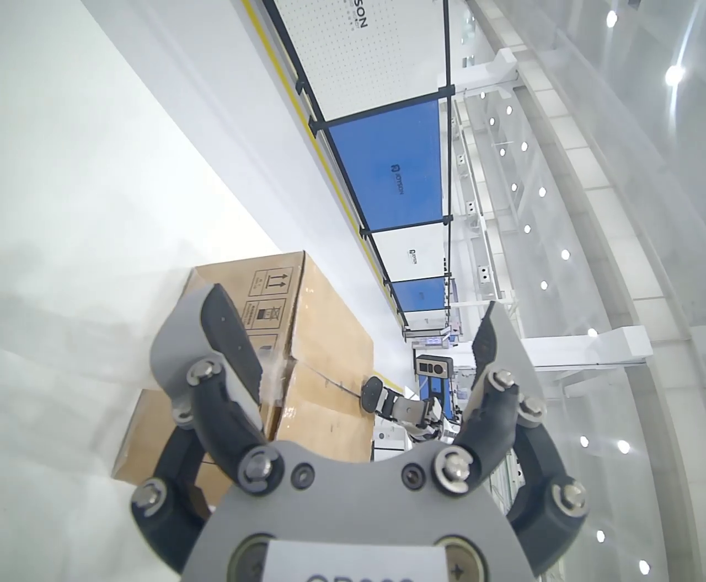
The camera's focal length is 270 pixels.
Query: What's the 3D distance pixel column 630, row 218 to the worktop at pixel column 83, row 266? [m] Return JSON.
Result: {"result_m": 6.83}
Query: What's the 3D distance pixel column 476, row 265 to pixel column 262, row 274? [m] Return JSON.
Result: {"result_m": 6.69}
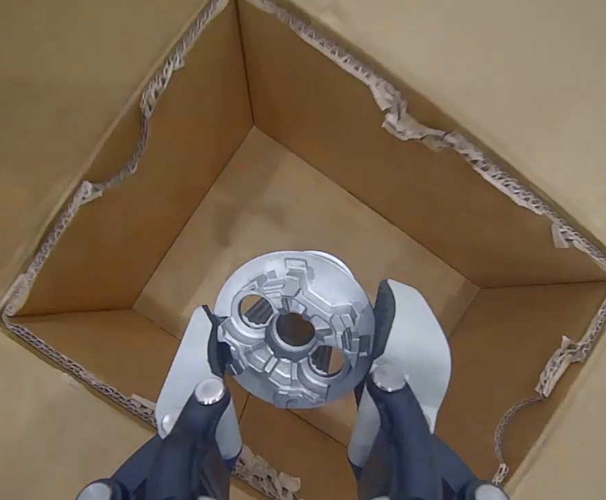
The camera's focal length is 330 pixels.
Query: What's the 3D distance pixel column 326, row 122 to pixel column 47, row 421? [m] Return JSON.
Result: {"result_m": 0.26}
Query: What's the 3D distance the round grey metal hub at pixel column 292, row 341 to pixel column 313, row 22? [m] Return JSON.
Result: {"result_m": 0.18}
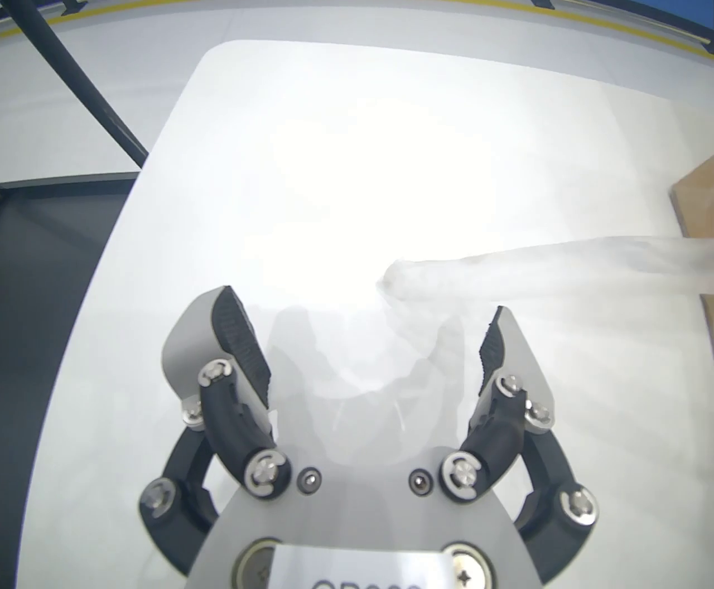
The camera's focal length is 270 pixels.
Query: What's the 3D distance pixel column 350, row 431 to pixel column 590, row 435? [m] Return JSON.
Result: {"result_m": 0.13}
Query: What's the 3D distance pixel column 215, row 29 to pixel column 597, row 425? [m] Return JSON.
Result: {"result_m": 2.01}
